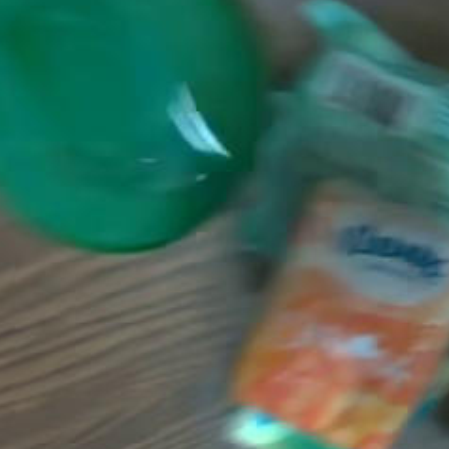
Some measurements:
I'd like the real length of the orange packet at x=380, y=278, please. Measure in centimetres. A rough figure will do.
Around 7 cm
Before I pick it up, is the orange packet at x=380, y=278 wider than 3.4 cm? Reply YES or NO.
YES
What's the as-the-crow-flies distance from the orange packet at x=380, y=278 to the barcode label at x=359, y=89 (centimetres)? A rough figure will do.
Around 6 cm
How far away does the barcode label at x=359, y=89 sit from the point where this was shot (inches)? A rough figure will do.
Around 7 in
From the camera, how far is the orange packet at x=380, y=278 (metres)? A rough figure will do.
Around 0.17 m
